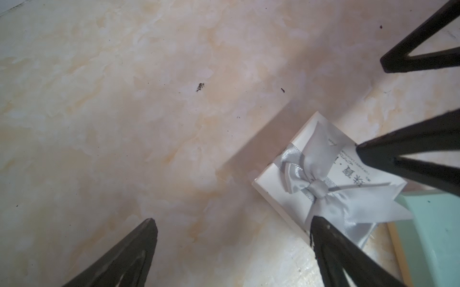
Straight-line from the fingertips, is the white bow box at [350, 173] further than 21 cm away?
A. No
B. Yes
A
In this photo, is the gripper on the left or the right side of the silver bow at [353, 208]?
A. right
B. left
B
